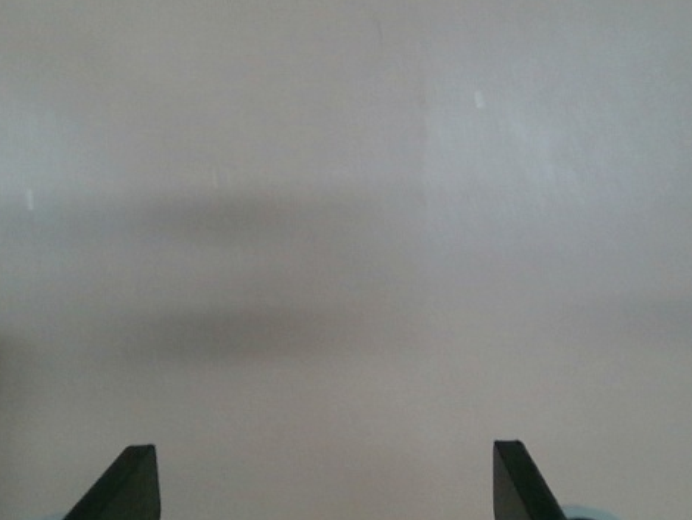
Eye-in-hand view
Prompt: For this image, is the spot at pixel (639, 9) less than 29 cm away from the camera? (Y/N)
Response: N

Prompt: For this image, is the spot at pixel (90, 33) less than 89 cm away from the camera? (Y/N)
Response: Y

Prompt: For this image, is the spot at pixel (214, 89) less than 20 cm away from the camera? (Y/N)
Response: N

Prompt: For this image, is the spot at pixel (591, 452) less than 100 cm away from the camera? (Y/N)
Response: Y

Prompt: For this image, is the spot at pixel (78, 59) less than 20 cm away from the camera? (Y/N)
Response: N

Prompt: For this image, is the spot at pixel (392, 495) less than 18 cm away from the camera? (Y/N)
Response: N

